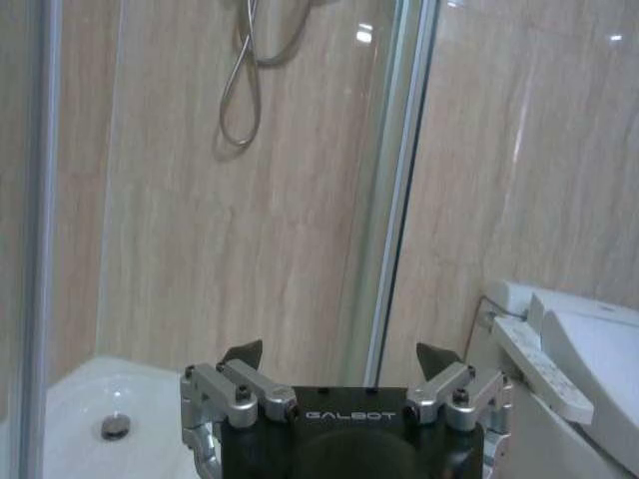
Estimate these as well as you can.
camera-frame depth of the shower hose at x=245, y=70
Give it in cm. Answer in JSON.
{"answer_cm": 98}
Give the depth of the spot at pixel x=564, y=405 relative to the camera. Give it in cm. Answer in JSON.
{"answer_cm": 60}
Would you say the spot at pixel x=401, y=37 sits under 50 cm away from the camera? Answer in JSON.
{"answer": false}
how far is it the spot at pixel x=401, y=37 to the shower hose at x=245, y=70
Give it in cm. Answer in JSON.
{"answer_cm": 48}
